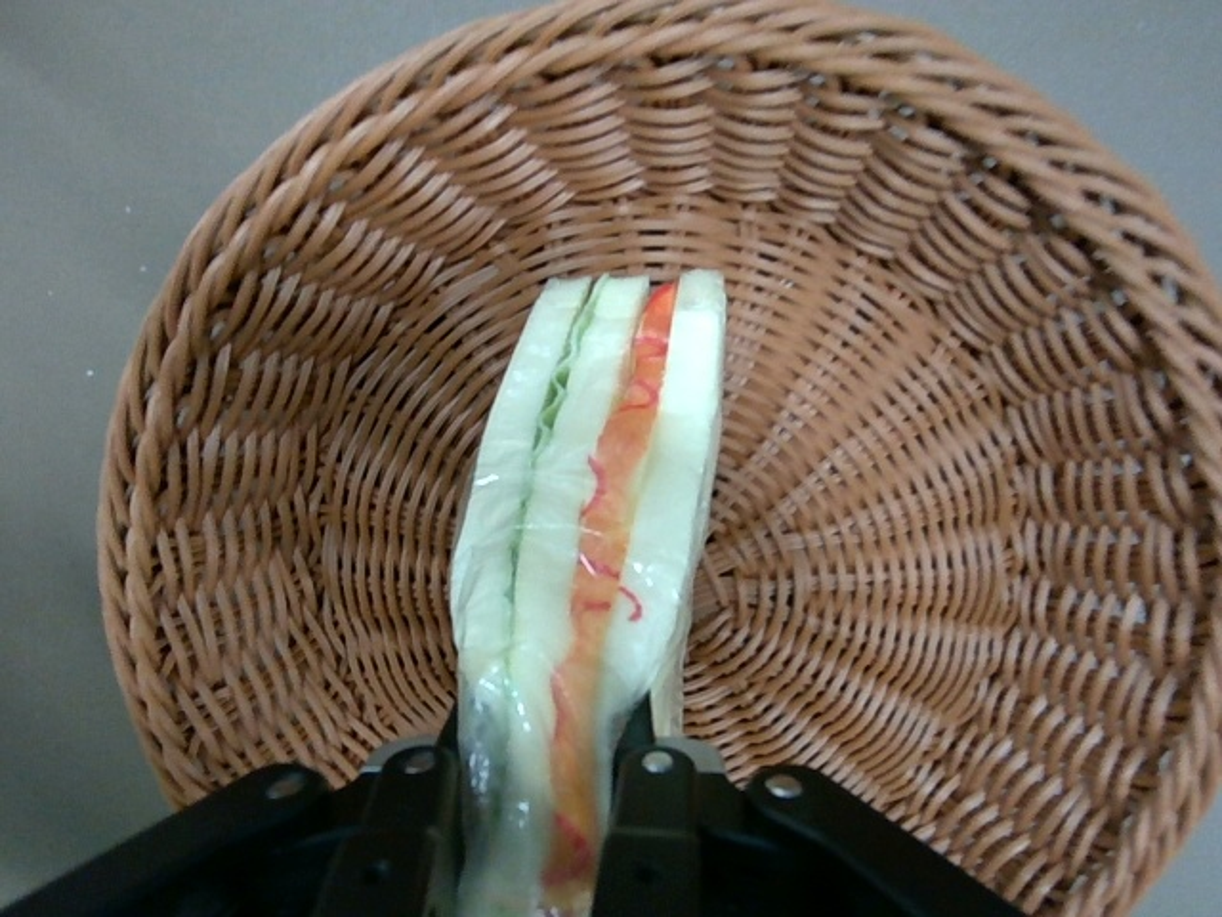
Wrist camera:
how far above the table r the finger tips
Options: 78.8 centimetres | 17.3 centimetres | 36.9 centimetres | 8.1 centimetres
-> 8.1 centimetres
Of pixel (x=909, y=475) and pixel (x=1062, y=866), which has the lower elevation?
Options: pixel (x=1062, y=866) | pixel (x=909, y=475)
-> pixel (x=909, y=475)
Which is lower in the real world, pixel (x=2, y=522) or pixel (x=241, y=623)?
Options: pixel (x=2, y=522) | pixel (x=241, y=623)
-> pixel (x=2, y=522)
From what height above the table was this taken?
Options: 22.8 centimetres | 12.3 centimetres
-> 22.8 centimetres
